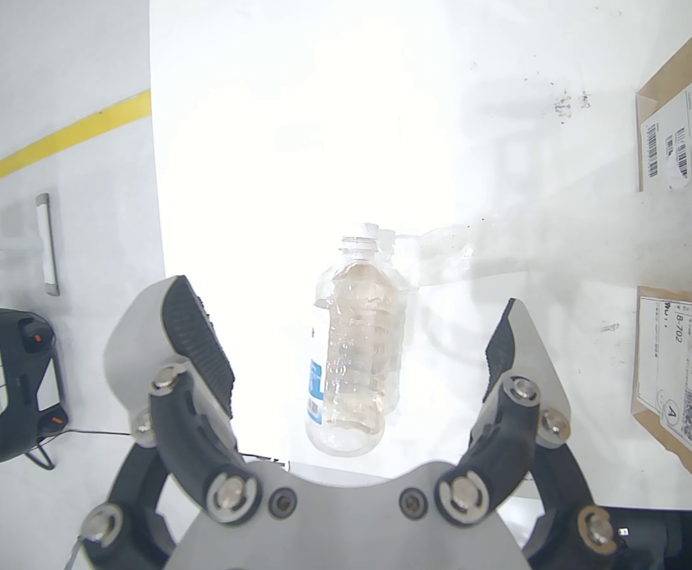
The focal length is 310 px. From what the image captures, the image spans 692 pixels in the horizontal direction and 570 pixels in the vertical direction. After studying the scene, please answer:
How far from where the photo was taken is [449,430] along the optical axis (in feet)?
0.87

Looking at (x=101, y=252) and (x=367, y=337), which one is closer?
(x=367, y=337)

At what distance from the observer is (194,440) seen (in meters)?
0.07

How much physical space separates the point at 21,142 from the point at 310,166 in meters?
2.06

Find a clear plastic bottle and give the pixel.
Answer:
(353, 356)

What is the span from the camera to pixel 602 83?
0.671 ft

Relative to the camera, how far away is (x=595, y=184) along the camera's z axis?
0.698 feet

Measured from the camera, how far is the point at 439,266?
255mm

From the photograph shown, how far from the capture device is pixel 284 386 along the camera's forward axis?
31.4cm

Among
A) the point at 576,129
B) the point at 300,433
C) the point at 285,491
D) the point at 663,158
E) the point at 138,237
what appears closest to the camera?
the point at 285,491

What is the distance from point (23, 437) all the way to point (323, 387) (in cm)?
181.5

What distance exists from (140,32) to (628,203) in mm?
1657

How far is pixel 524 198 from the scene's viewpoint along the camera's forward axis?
0.23 metres

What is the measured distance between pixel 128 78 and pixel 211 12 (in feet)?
4.11

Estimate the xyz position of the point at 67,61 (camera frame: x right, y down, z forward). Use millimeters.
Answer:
(-1261, -1014, 1288)

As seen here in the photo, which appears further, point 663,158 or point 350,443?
point 350,443

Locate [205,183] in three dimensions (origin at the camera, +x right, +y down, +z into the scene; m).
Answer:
(-0.150, -0.109, 0.326)

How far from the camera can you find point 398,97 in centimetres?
25.4
